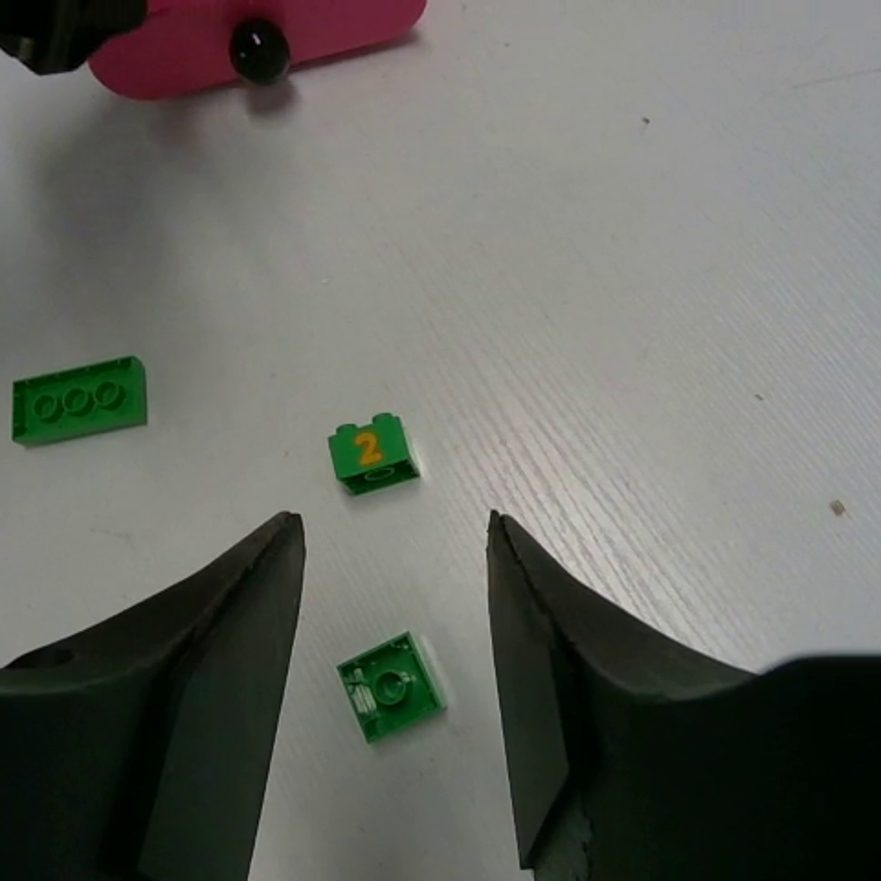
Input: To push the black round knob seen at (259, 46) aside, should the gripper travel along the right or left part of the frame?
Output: Left
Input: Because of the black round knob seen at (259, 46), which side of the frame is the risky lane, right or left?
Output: Left
